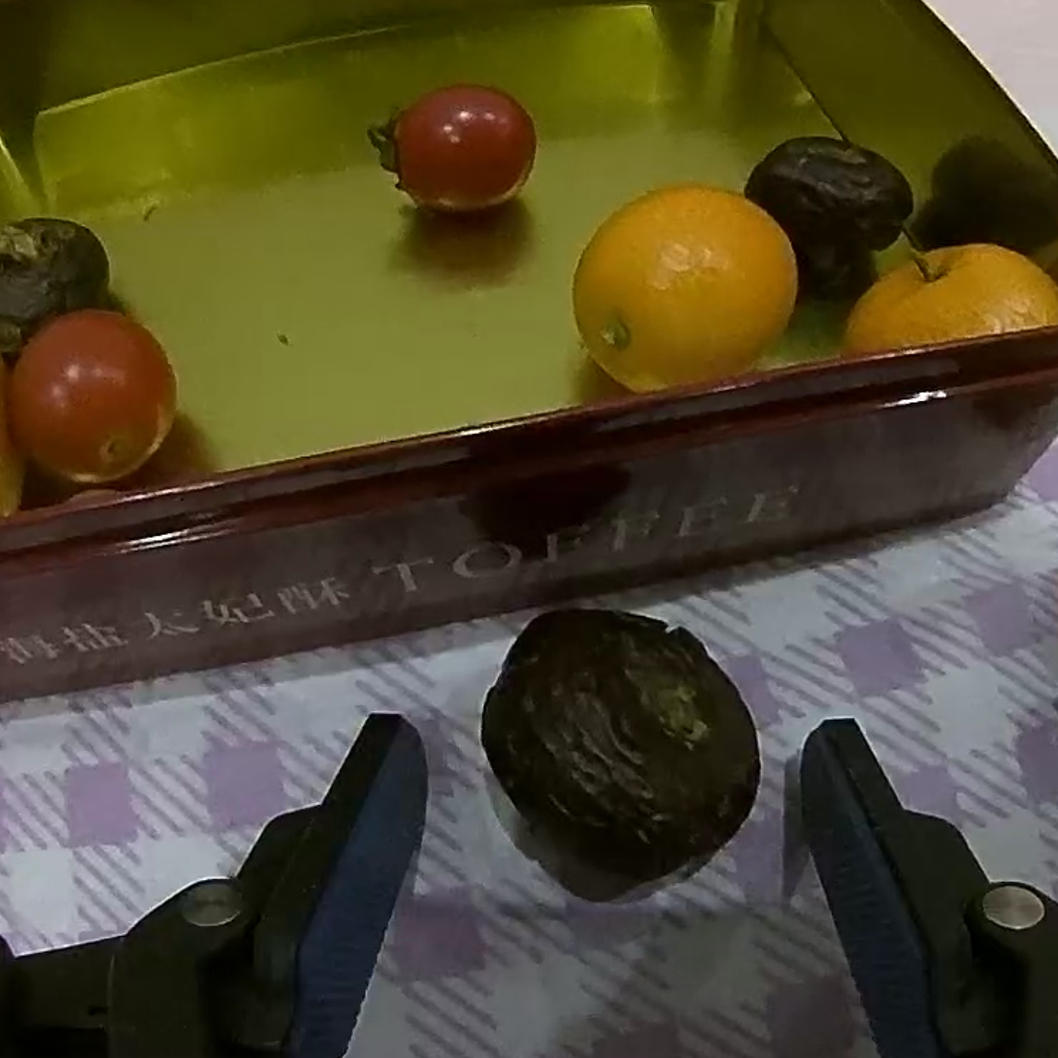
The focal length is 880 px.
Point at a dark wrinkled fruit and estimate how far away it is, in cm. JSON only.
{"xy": [616, 735], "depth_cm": 10.3}
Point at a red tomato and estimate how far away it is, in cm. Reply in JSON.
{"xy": [94, 388], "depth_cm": 12.5}
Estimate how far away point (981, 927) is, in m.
0.07
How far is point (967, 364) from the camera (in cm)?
11.0
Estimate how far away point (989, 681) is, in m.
0.14
